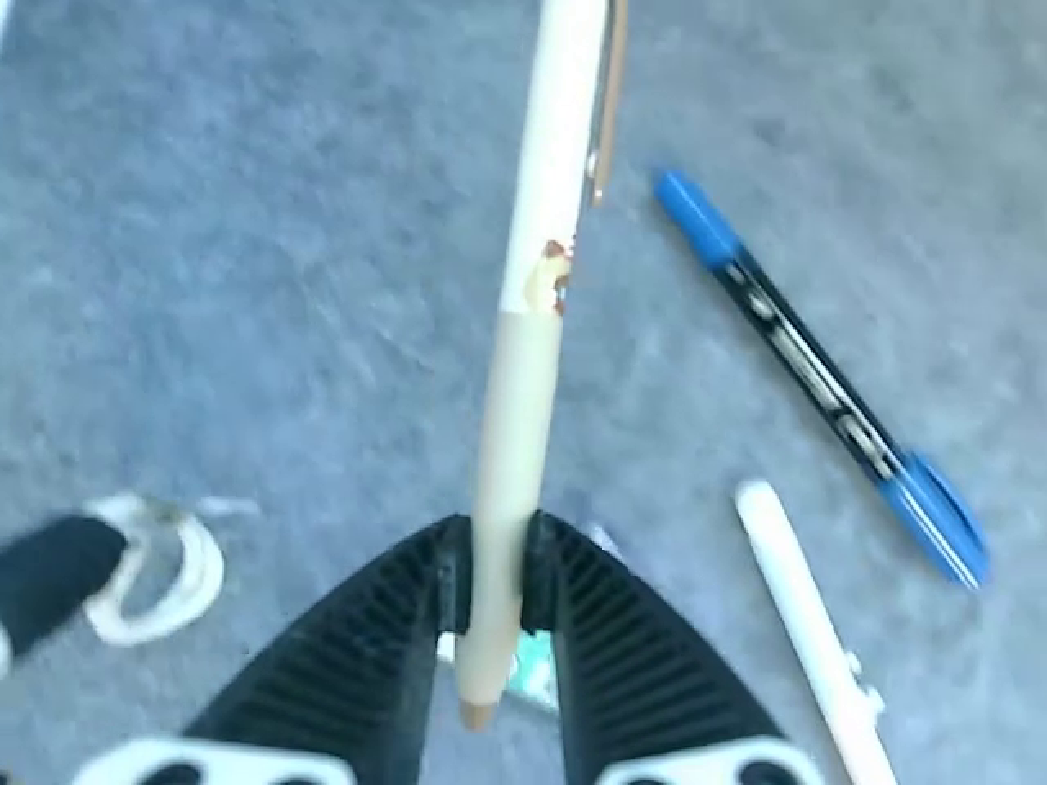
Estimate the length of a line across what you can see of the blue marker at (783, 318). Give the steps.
Real span ~ 13.8 cm
Opposite edges: (671, 172), (983, 580)
Span in the image = sqrt((983 - 671)**2 + (580 - 172)**2) = 514 px
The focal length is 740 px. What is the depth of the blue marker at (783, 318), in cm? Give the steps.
Depth = focal length * real span / span in the image = 740 * 13.8 / 514 = 19.9 cm
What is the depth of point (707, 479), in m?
0.205
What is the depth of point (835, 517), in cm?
20.7
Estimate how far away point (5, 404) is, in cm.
20.6
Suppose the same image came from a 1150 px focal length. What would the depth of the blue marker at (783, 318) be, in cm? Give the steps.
Depth = focal length * real span / span in the image = 1150 * 13.8 / 514 = 30.9 cm
